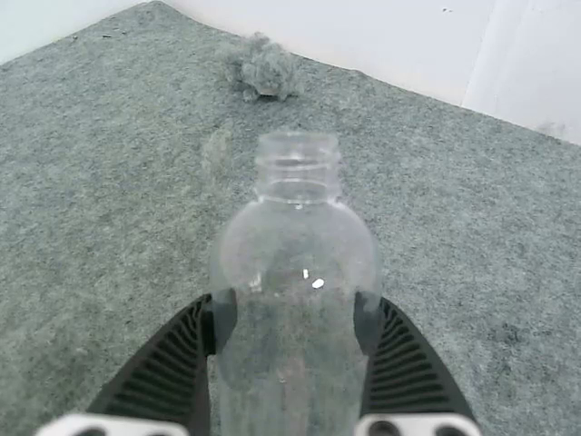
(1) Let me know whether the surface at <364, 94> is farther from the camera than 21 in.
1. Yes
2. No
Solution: 2.
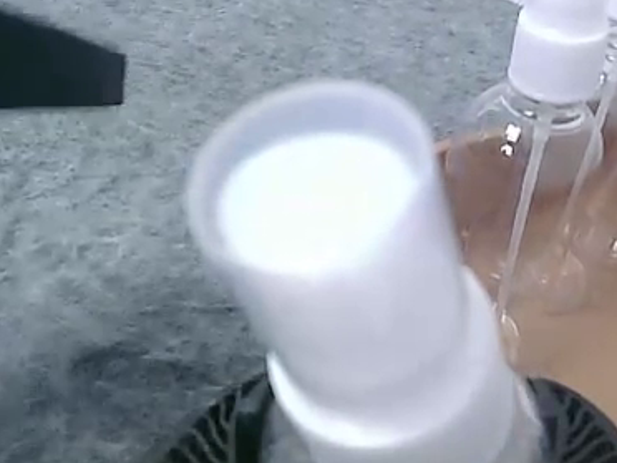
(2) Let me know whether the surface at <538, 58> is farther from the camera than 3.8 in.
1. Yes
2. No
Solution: 1.
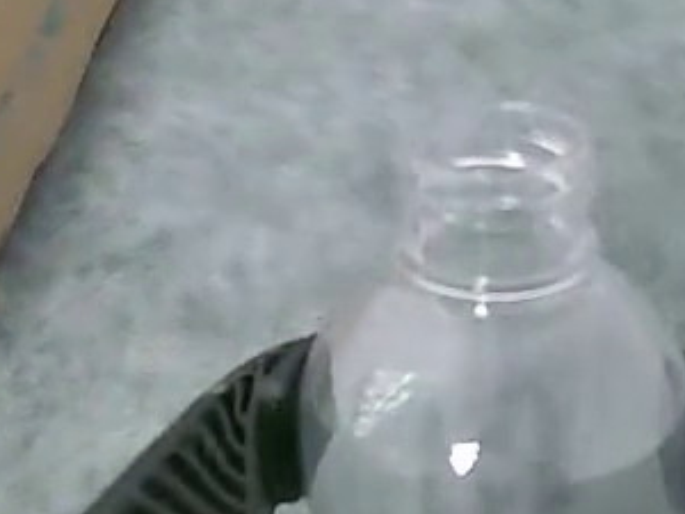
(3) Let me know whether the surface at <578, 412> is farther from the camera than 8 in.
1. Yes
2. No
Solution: 2.
